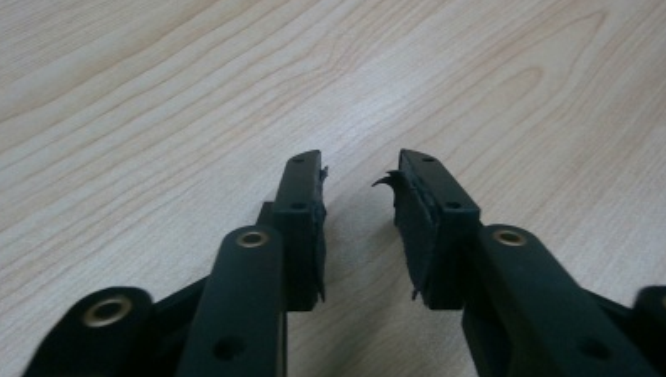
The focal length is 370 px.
the spot at x=323, y=74 depth value (centimetres) = 14.0
the spot at x=137, y=162 z distance from camera (centimetres) = 12.2
dist the spot at x=323, y=74 to the spot at x=340, y=46 (centimetres) = 1.7
the spot at x=417, y=305 camera distance (centimetres) = 10.0
distance from the spot at x=105, y=241 to the spot at x=137, y=162 (centimetres) = 2.8
the spot at x=340, y=46 observed depth (centimetres) = 14.7
the spot at x=560, y=229 camera range (centimetres) = 10.9
